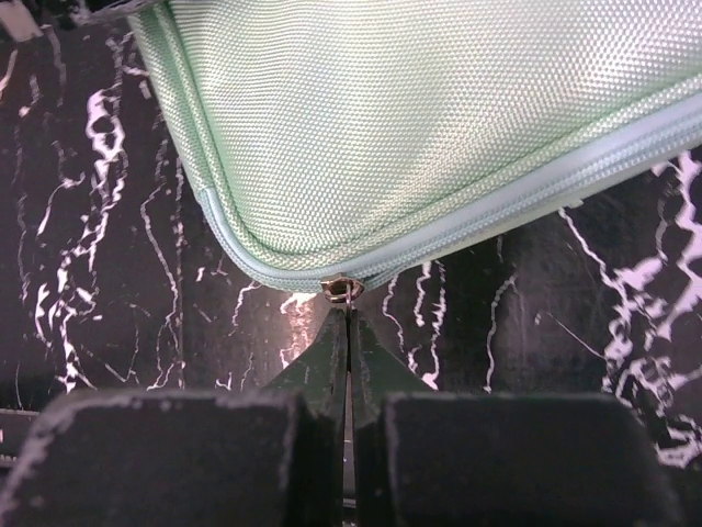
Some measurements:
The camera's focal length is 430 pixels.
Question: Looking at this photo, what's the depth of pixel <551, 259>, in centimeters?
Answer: 20.3 cm

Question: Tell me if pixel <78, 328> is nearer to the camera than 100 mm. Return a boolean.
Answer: False

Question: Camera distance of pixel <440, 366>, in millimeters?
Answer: 216 mm

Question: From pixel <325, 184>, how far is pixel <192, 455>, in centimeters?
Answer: 13.2 cm

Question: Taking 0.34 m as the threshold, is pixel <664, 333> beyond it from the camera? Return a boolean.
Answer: False

